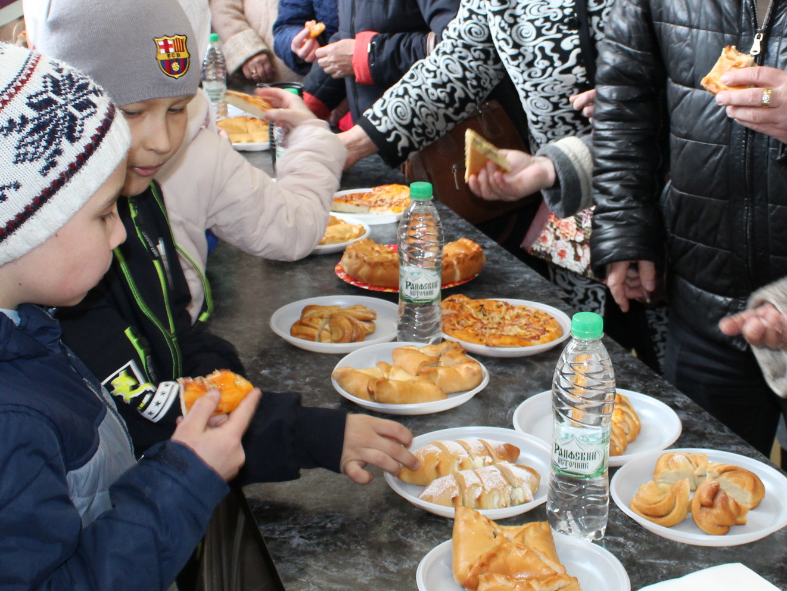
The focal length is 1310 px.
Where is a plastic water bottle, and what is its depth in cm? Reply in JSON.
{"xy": [582, 433], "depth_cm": 128.2}
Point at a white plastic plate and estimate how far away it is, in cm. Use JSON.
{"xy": [576, 564], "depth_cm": 125.6}
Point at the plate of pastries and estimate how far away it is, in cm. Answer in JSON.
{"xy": [522, 584], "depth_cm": 117.8}
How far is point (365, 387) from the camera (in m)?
1.58
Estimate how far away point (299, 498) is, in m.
1.39
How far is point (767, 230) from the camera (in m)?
1.80
